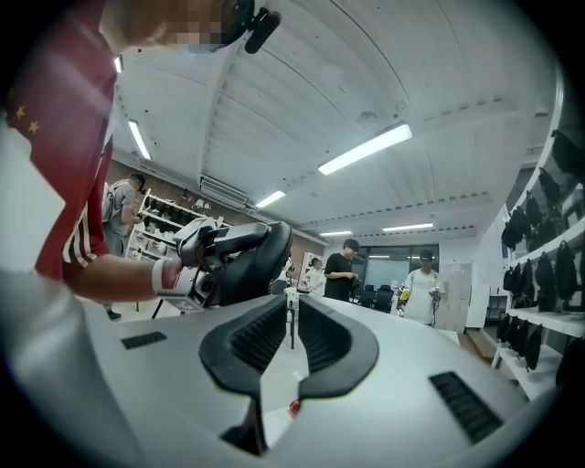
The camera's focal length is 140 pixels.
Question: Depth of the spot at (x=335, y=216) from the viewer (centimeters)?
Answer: 392.0 cm

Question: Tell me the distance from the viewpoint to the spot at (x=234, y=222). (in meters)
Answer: 4.241 m

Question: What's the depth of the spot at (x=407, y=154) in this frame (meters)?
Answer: 1.427 m

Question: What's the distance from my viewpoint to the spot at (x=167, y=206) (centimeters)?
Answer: 267.2 cm

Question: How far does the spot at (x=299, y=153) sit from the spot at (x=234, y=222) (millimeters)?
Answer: 3133 mm

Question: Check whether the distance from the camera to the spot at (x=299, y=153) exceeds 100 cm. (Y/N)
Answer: Y

